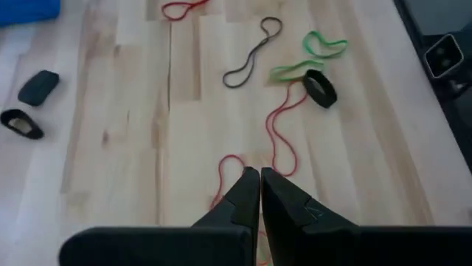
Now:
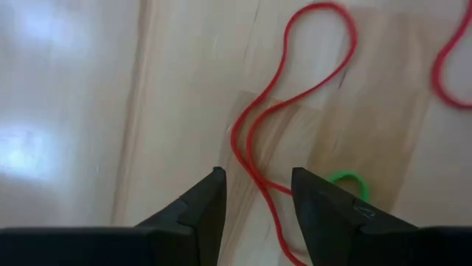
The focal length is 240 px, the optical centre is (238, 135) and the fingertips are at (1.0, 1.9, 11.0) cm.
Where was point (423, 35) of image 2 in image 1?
[265, 156]
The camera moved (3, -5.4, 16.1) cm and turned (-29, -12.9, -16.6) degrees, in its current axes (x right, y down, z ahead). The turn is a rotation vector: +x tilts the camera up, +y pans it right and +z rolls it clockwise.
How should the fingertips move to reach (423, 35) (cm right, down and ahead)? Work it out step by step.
Match in image 1: (265, 156)
Lens distortion: small
Corrected for the turn = (265, 156) rotated by (29, 12.9, 16.6) degrees = (338, 44)
Disparity in x = 338 − 423 = -85 px
Pixels from centre = 338 − 238 = 100 px
Depth = (focal length × move right − pixels from centre × move ahead) ÷ disparity = (240 × 3 − 100 × 16.1) ÷ (-85) = (720 − 1610) ÷ (-85) = -890 ÷ (-85) = 10.5 cm
Right of the camera = (x − centre x) × depth ÷ focal length = (423 − 238) × 10.5 ÷ 240 = 8.1 cm
Down from the camera = (y − centre y) × depth ÷ focal length = (35 − 135) × 10.5 ÷ 240 = -4.4 cm
From the fingertips = (right, down, depth) − fingertips = (8.1, -4.4, 10.5) − (1.0, 1.9, 11.0) = (7.1, -6.3, -0.5) cm
Would the fingertips close on that exact spot? no
